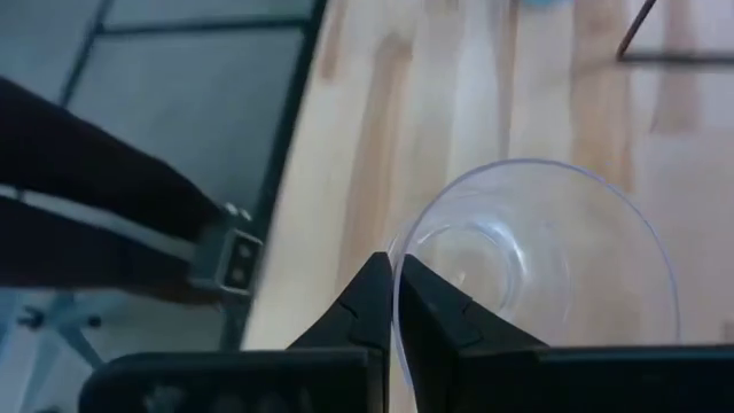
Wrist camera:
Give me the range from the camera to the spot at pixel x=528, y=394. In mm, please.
approximately 43 mm

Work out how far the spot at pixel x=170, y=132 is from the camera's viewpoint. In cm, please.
approximately 147 cm

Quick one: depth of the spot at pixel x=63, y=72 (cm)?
approximately 182 cm

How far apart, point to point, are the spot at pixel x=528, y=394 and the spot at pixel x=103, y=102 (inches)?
approximately 80 in

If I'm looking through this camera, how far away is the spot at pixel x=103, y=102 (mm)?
approximately 1635 mm

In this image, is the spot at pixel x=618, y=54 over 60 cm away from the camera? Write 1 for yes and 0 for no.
0

